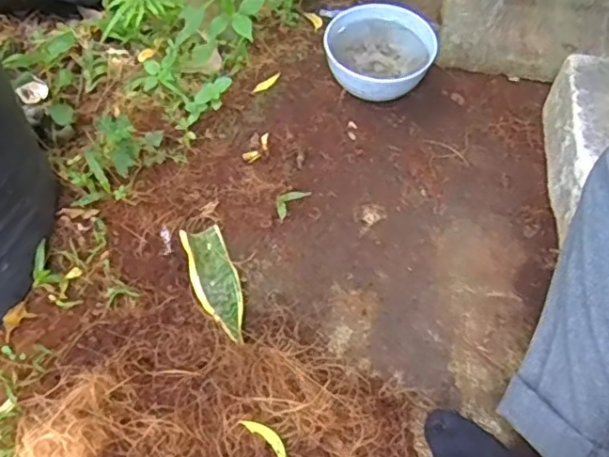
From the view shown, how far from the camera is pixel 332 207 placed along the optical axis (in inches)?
29.81

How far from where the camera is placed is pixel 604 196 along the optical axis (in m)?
0.504

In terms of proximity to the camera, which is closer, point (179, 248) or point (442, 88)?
point (179, 248)

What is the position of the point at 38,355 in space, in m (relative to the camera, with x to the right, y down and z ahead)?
(-0.292, 0.139, 0.639)

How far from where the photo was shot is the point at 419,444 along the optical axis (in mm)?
609

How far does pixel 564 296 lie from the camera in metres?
0.528

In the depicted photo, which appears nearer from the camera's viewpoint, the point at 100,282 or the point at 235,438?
the point at 235,438

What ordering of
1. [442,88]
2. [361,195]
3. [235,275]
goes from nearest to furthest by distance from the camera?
[235,275], [361,195], [442,88]

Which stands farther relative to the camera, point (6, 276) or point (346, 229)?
point (346, 229)

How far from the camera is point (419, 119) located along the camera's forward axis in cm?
83.8

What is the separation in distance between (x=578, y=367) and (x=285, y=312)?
30.2cm

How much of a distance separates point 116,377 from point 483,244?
0.451 m

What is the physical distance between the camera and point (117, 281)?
0.689 m

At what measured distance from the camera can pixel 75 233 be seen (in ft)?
2.372

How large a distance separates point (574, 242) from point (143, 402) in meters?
0.418

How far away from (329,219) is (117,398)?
32.8cm

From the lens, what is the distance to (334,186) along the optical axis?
77.3 cm

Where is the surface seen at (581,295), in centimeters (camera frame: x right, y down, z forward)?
(22.4, 5.5, 49.9)

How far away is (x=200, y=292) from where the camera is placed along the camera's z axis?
2.221 ft

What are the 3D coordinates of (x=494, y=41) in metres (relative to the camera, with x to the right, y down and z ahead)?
(0.271, -0.266, 0.878)

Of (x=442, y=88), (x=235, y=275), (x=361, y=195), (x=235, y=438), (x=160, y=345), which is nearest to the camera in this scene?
(x=235, y=438)

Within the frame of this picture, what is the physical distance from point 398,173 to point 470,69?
21.7cm

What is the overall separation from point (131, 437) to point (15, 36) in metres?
0.707
